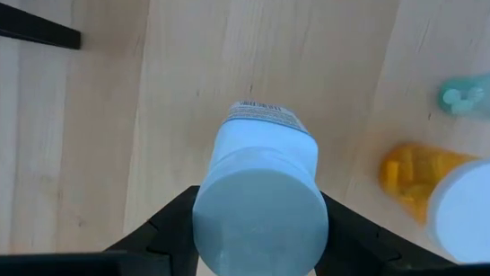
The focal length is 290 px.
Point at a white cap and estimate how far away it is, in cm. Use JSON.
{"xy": [471, 227], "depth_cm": 11.3}
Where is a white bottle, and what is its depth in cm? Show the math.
Location: (259, 209)
Opposite edges: (205, 178), (326, 218)
Span in pixels = √((326 − 205)² + (218 − 178)²) = 127 px
Physical span ≈ 3.4 cm
Depth = focal length × physical span / span in pixels = 290 × 3.4 / 127 = 7.8 cm
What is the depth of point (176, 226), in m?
0.073
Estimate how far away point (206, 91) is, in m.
0.176
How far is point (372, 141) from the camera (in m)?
0.174
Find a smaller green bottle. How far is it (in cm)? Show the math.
Location: (476, 96)
Opposite edges: (476, 76), (476, 117)
Span in pixels = 117 − 76 = 41 px
Physical span ≈ 2.3 cm
Depth = focal length × physical span / span in pixels = 290 × 2.3 / 41 = 16.3 cm
